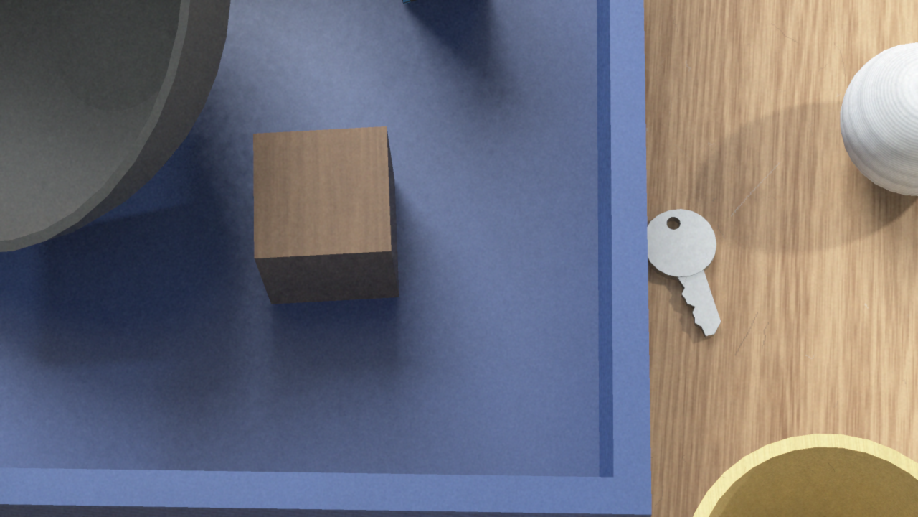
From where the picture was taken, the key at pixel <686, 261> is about 51 cm away.
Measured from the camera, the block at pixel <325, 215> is 48 cm away.
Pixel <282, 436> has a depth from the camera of 50 cm.
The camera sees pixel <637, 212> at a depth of 44 cm.
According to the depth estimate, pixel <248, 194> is 53 cm from the camera.
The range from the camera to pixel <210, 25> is 46 cm.
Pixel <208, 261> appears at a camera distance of 52 cm.
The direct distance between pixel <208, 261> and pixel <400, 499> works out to 13 cm.
